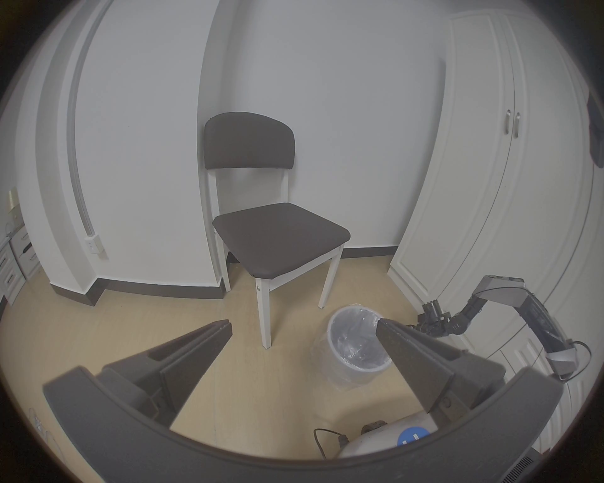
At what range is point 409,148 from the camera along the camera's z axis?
2.713ft

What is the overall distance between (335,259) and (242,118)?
63.4 centimetres

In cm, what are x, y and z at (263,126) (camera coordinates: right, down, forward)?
(-14.6, -43.6, 53.3)

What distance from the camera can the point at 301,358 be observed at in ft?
1.834

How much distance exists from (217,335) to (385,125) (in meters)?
1.089

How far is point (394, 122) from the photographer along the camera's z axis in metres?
0.723

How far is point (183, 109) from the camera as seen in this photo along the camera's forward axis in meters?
0.333

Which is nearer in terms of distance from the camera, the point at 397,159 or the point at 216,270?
the point at 216,270

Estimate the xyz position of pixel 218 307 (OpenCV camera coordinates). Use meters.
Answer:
(-0.401, 0.315, 0.700)

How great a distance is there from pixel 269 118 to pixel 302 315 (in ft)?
2.845

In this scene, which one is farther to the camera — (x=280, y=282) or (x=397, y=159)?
(x=397, y=159)

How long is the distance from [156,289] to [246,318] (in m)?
0.488

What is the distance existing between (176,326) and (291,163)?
2.953 feet

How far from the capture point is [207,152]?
17.47 inches

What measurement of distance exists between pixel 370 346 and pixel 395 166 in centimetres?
98.7

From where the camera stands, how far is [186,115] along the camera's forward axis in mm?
347

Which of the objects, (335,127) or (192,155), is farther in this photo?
(335,127)

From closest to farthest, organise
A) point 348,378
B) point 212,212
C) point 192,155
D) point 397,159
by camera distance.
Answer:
point 348,378
point 192,155
point 212,212
point 397,159

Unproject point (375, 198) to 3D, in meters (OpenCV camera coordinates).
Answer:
(0.474, -0.275, 0.976)

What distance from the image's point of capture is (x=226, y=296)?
2.507 feet

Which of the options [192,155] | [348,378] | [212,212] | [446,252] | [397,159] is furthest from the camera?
[397,159]

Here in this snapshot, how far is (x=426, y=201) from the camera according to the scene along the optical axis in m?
0.744

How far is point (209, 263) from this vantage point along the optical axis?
632mm
